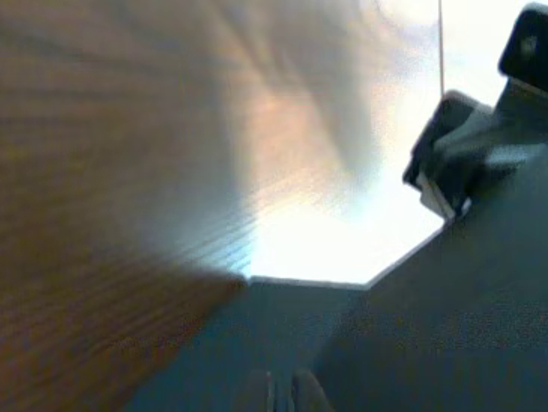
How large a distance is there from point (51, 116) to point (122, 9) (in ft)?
0.22

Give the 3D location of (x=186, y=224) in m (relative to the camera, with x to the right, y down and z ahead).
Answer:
(-0.049, 0.011, 0.273)

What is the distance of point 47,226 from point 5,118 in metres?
0.04

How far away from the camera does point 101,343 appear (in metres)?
0.22

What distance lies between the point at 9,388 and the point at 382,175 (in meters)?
0.48

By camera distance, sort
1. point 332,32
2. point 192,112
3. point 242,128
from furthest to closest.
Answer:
point 332,32 → point 242,128 → point 192,112

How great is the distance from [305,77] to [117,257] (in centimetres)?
23.8

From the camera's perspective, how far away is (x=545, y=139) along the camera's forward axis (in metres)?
0.25

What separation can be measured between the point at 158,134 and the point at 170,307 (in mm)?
91

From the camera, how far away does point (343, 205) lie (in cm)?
47.8

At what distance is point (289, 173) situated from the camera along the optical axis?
378 mm

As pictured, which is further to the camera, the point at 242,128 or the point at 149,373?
the point at 242,128

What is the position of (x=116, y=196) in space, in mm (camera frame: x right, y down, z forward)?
(-73, -4, 228)

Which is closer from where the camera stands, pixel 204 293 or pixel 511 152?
pixel 511 152

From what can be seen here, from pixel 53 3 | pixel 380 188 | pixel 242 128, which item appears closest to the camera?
pixel 53 3

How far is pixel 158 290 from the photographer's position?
0.829 feet

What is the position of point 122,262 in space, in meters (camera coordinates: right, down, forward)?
(-0.072, 0.027, 0.232)

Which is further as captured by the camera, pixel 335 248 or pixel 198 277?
pixel 335 248

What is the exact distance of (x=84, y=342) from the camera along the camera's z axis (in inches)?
8.37

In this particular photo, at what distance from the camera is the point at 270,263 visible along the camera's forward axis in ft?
1.17

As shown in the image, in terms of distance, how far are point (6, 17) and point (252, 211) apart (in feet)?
0.62

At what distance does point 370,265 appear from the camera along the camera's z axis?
55.8 cm

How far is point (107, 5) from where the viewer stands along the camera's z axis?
223mm
